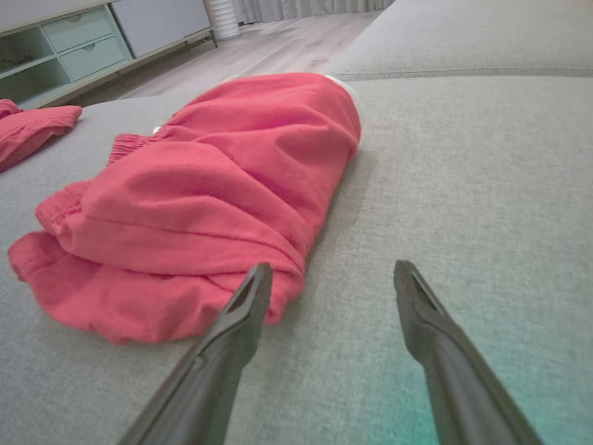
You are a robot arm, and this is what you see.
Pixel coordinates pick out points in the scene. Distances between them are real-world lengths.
**Give an estimate of the distance between pixel [94, 310] and pixel [175, 152].**
About 80 millimeters

**Of the two, pixel [531, 299] and pixel [184, 120], which one is farther back?**
Pixel [184, 120]

**Would pixel [239, 214] be farther from the viewpoint than pixel [113, 118]?**
No

**What's the depth of pixel [94, 310] in this frame?**
About 143 millimeters

**Taking depth into account, what's the distance between pixel [144, 177] and pixel [184, 120]?**
About 69 millimeters

**Could you estimate how far pixel [175, 152] is from the camera?**
About 143 millimeters

